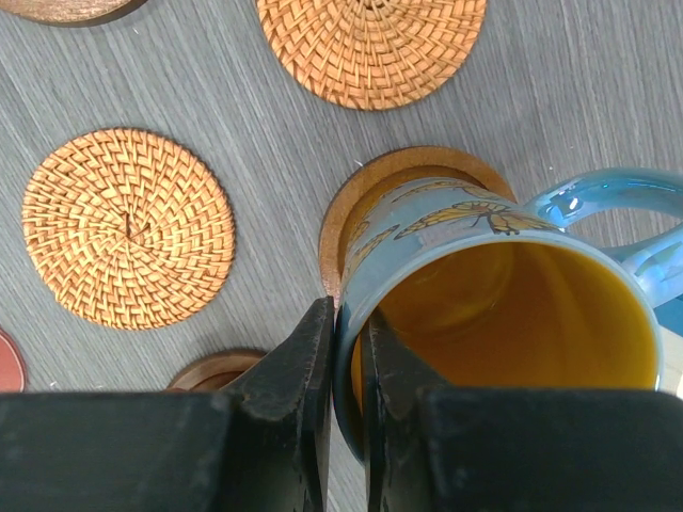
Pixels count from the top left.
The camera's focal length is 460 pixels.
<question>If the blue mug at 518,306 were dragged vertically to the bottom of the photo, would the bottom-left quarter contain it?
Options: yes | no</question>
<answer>no</answer>
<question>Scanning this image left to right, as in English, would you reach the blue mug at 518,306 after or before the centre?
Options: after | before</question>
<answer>after</answer>
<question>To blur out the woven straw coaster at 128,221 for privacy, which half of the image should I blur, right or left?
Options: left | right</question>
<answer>left</answer>
